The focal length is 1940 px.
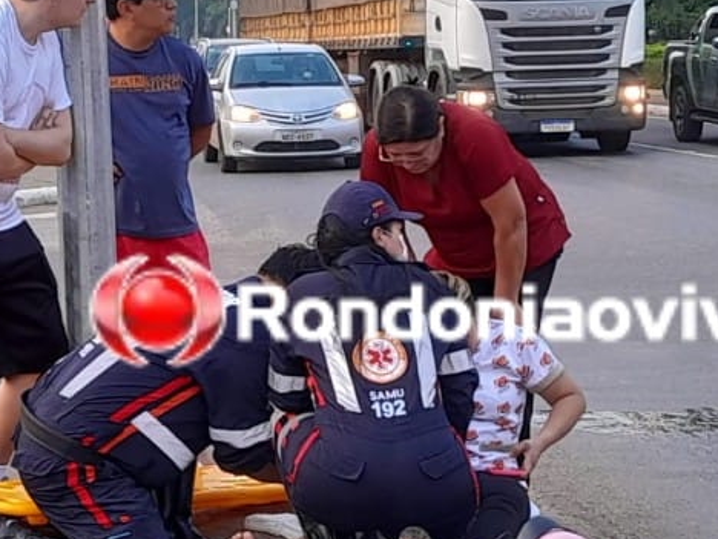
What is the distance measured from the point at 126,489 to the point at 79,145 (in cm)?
142

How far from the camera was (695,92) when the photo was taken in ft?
88.7

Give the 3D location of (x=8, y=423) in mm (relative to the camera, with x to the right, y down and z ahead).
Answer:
(-1136, 497, 6236)

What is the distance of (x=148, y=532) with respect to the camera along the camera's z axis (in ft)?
17.6

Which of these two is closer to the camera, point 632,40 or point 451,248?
point 451,248

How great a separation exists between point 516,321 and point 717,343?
451 cm

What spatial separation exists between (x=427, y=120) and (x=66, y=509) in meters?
1.66

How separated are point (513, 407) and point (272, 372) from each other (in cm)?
80

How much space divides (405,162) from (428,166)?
0.09m

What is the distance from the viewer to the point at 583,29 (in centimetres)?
2411

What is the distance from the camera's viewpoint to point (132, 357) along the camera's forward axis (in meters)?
5.40

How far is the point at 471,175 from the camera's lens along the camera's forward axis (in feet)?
20.8

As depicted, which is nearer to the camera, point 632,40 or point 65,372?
point 65,372

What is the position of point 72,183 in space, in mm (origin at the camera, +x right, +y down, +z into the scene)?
(-948, -285, 6388)

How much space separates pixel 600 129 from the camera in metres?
24.4

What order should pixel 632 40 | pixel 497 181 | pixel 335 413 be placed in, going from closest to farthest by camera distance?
pixel 335 413
pixel 497 181
pixel 632 40

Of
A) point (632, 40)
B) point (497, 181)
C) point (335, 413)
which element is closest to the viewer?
point (335, 413)

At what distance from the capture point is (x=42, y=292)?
6029 millimetres

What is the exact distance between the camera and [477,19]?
23919 mm

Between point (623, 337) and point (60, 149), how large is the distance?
219 inches

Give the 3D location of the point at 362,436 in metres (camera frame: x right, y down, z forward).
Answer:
(0.01, 0.45, 5.23)

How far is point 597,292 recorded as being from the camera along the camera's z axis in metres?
12.3

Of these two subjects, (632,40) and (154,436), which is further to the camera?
(632,40)
